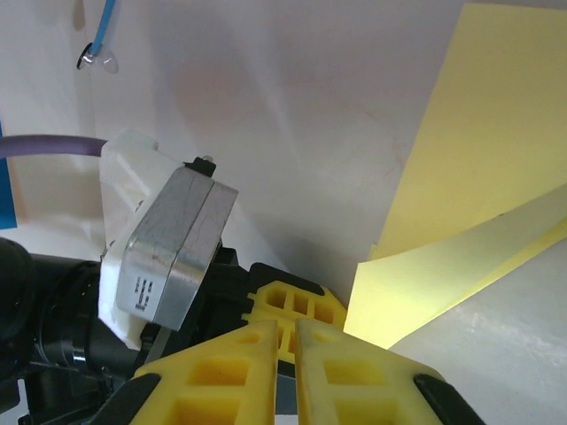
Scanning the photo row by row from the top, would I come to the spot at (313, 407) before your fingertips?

no

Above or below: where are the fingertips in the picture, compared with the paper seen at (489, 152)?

below

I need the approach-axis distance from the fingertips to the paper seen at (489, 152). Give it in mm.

approximately 51 millimeters

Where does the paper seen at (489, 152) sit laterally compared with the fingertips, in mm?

right: 72 millimeters

